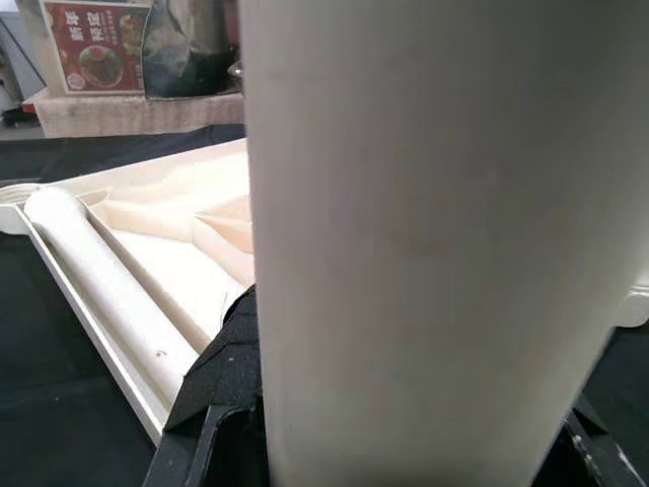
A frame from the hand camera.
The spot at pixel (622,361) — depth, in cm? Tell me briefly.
Measured from the camera, the spot at pixel (622,361) is 27.3cm away.
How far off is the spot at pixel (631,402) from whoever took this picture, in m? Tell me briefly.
From the lens, the spot at pixel (631,402) is about 0.248m away.
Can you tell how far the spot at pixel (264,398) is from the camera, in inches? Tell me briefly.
The spot at pixel (264,398) has a depth from the camera of 2.4in.
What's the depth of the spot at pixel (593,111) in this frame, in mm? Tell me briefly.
In this image, the depth of the spot at pixel (593,111) is roughly 39mm.
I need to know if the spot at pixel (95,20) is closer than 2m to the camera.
Yes.
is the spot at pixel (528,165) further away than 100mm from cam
No.
